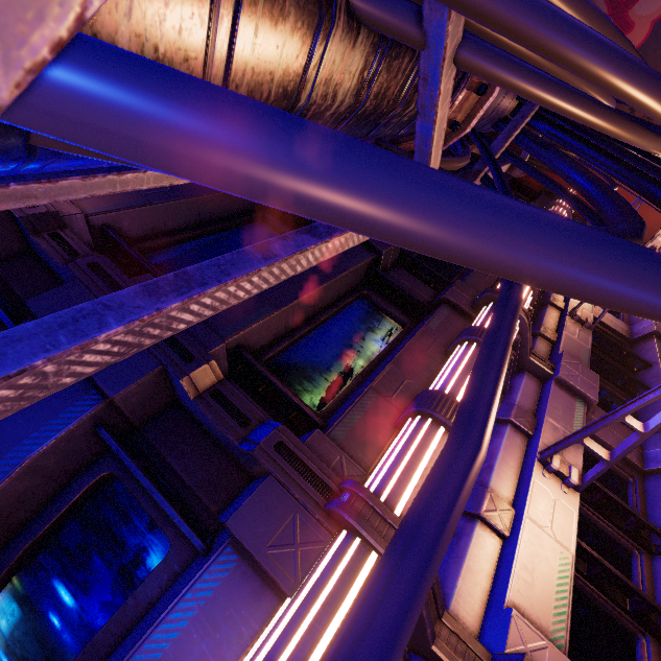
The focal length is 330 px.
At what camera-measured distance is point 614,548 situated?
16.0 ft

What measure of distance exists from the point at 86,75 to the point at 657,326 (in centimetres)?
1262

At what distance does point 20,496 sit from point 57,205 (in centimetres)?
384

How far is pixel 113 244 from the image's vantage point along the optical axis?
536 centimetres

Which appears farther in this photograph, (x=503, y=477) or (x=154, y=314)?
(x=503, y=477)

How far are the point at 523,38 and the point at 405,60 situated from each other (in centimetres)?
85

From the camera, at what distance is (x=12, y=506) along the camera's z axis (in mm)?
2953

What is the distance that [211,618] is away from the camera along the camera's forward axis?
8.16 feet

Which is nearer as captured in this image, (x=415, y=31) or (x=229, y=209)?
(x=415, y=31)

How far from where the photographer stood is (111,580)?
315cm

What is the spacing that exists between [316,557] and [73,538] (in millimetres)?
2478

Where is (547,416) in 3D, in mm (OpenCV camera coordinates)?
(3451, 1360, 5294)

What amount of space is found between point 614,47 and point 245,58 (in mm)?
1408

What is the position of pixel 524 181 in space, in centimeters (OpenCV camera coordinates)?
(1030, -792, 1766)

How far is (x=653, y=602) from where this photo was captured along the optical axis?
153 inches

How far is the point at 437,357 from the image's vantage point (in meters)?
5.38

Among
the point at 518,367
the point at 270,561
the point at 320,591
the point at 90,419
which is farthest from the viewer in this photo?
the point at 518,367

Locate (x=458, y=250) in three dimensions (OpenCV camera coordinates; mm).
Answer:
(310, -194, 804)

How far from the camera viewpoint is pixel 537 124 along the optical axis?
428 centimetres

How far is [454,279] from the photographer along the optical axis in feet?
28.0

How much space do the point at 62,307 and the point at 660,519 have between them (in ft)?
28.2

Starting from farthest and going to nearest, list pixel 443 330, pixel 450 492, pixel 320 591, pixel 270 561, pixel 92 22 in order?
pixel 443 330, pixel 270 561, pixel 320 591, pixel 92 22, pixel 450 492

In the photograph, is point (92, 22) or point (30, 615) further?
point (30, 615)
